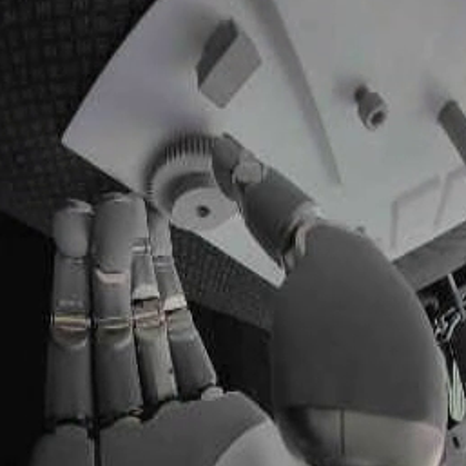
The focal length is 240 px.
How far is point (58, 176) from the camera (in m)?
0.131
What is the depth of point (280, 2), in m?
0.068
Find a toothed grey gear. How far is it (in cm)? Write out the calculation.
Pixel: (184, 184)
Opposite edges: (172, 145), (203, 230)
Apparent span = √((203 − 172)² + (230 − 145)²) = 90 px
Actual span ≈ 4.8 cm
Depth = focal length × actual span ÷ apparent span = 240 × 4.8 ÷ 90 = 12.8 cm
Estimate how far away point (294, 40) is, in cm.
7.9
